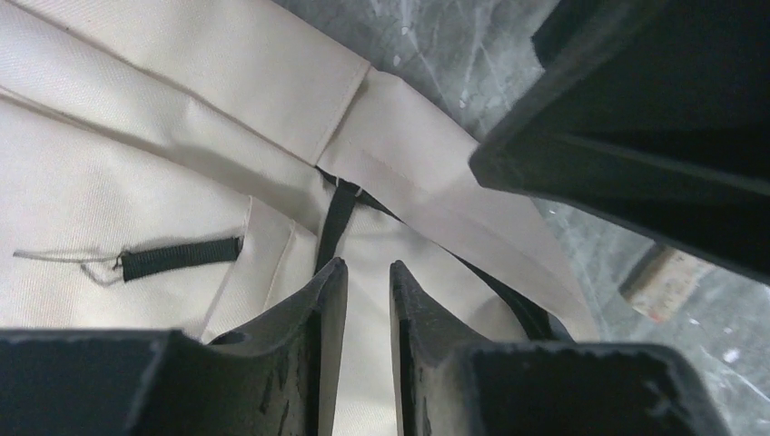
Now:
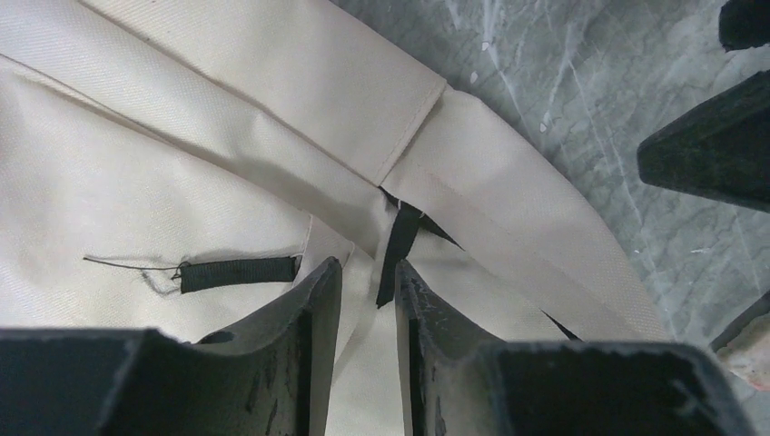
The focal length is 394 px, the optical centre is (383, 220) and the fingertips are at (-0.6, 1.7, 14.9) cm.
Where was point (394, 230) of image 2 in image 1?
[331, 206]
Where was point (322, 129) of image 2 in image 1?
[255, 113]
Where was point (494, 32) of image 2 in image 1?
[411, 17]
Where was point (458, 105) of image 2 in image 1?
[382, 85]
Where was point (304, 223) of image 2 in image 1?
[244, 205]
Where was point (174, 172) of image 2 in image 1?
[107, 162]
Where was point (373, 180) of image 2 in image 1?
[309, 160]
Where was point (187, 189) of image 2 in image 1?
[121, 178]
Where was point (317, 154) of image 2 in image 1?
[252, 138]
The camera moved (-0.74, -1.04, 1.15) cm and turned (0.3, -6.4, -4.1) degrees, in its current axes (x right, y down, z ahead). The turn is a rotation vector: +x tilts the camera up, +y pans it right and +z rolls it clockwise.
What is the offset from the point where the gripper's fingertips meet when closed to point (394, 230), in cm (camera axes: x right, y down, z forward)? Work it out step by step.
Same point in image 1: (331, 206)
Lens distortion: small
With the camera's turn undone = (331, 206) rotated by (-0.3, 6.4, 4.1) degrees = (376, 206)
Shift in y = 206 - 230 = -24 px
Pixels from centre = 206 - 220 = -14 px
Depth = (focal length * move down - pixels from centre * move ahead) / shift = (394 * (-1.04) - (-14) * 1.15) / (-24) = (-409.76 - (-16.1)) / (-24) = -393.66 / (-24) = 16.4 cm
Right of the camera = (x - centre x) * depth / focal length = (394 - 383) * 16.4 / 394 = 0.5 cm
Down from the camera = (y - centre y) * depth / focal length = (230 - 220) * 16.4 / 394 = 0.4 cm
Offset = (right, down, depth) - fingertips = (0.5, 0.4, 16.4) - (-0.6, 1.7, 14.9) = (1.1, -1.3, 1.5) cm
Between the fingers? no
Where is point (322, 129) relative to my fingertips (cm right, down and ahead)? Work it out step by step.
Same point in image 1: (255, 113)
Lens distortion: small
With the camera's turn undone = (255, 113) rotated by (-0.3, 6.4, 4.1) degrees = (310, 111)
Shift in y = 111 - 129 = -18 px
Pixels from centre = 111 - 220 = -109 px
Depth = (focal length * move down - pixels from centre * move ahead) / shift = (394 * (-1.04) - (-109) * 1.15) / (-18) = (-409.76 - (-125.35)) / (-18) = -284.41 / (-18) = 15.8 cm
Right of the camera = (x - centre x) * depth / focal length = (322 - 383) * 15.8 / 394 = -2.4 cm
Down from the camera = (y - centre y) * depth / focal length = (129 - 220) * 15.8 / 394 = -3.6 cm
Offset = (right, down, depth) - fingertips = (-2.4, -3.6, 15.8) - (-0.6, 1.7, 14.9) = (-1.8, -5.3, 0.9) cm
Between the fingers? no
